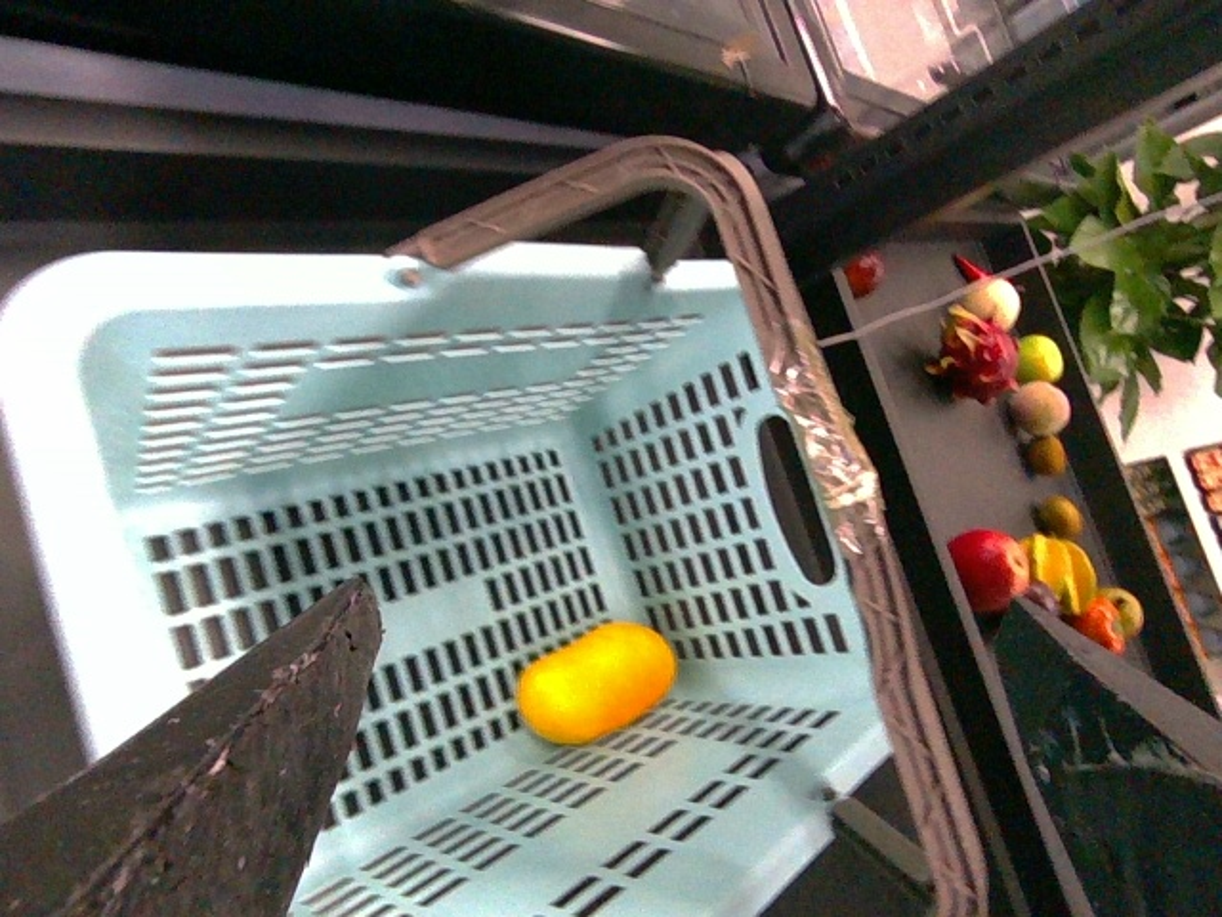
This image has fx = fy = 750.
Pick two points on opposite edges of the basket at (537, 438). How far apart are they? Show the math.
Real size ≈ 22.5 cm
Edges: (71, 680), (876, 511)
Size in the image = sqrt((876 - 71)^2 + (680 - 511)^2) = 823 px
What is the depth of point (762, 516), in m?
0.48
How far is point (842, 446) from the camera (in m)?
0.22
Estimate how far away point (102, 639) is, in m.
0.20
